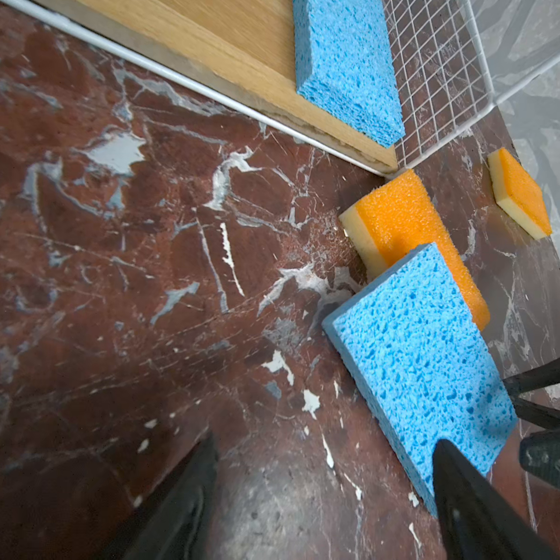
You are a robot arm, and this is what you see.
Q: If the arm slides the yellow sponge located at (517,193) to the left in the image, does that move it toward or away from the blue sponge located at (405,335)?
1) toward
2) away from
A: 1
Q: Which way should the blue sponge located at (405,335) slide to get closer to the centre of the photo, right or left?
1) left
2) right
A: 1
Q: With fake shallow focus locked on the nearest part of the scene, which of the yellow sponge located at (517,193) or the blue sponge located at (405,335) would look softer?
1) the yellow sponge
2) the blue sponge
A: 1
